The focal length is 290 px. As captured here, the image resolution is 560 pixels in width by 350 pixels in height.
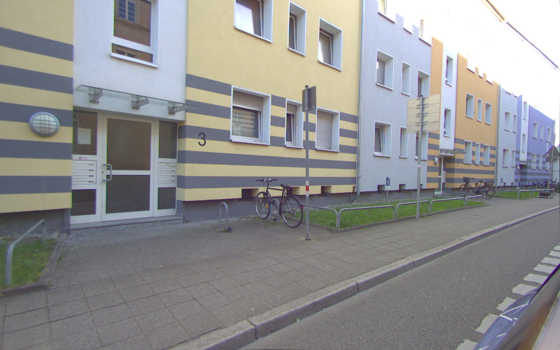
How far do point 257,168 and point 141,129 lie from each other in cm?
326

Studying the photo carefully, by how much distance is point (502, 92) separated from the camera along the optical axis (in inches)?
824

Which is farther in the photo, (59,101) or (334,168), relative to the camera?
(334,168)

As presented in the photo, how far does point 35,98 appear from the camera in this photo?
188 inches

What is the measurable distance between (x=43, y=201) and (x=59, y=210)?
1.05ft

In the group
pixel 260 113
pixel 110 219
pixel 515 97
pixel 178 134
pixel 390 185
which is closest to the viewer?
pixel 110 219

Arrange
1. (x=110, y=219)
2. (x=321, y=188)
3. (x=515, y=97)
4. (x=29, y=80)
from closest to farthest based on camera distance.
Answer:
(x=29, y=80)
(x=110, y=219)
(x=321, y=188)
(x=515, y=97)

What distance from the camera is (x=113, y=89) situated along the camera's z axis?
558 centimetres

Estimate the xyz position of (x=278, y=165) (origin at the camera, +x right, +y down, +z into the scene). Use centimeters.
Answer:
(5, -18, 832)

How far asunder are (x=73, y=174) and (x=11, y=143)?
3.60 feet

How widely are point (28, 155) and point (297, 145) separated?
6.20m

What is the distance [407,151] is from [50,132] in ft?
42.6

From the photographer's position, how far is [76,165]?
5.55 meters

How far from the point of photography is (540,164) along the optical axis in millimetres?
26538

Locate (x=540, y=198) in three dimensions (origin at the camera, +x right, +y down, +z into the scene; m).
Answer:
(14.81, 1.45, 16.21)

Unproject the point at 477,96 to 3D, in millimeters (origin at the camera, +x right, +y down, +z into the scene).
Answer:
(12643, -4510, 18191)

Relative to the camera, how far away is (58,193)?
502cm

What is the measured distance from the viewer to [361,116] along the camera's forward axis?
10.9 meters

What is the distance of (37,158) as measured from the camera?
4.83m

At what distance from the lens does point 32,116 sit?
4.73 m

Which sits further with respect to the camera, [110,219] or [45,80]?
[110,219]

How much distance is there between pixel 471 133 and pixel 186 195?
59.2ft

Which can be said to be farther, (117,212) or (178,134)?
(178,134)
